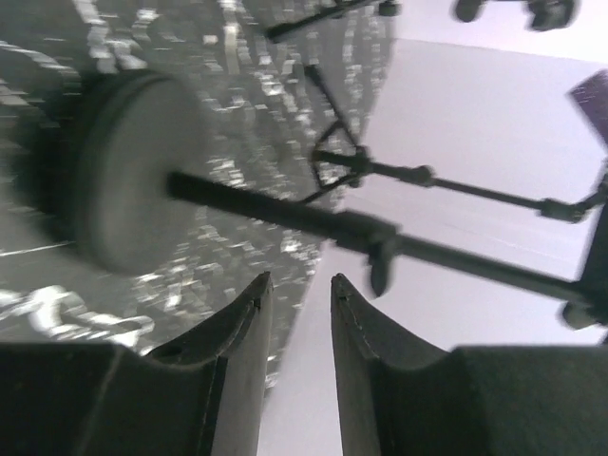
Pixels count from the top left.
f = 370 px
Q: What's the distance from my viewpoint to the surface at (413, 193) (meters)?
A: 0.732 meters, roughly.
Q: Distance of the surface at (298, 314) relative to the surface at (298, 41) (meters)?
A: Somewhere around 0.462 meters.
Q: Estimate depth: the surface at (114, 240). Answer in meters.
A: Close to 0.181 meters.
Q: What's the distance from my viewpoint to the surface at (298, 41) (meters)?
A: Roughly 0.374 meters.
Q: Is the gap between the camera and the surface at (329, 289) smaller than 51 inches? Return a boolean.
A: True
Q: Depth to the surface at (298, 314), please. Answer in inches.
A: That's 26.9 inches.
